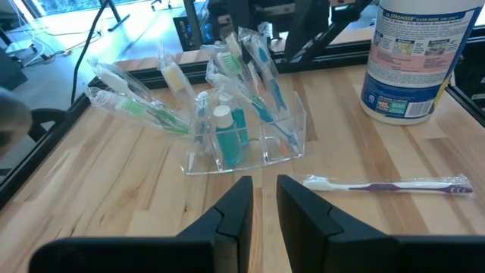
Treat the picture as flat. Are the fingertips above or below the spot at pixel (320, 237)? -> above
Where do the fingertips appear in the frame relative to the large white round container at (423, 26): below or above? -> below
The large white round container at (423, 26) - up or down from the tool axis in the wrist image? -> up
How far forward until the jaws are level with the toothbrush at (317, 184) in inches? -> 7.1 in
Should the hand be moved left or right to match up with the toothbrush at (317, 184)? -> right
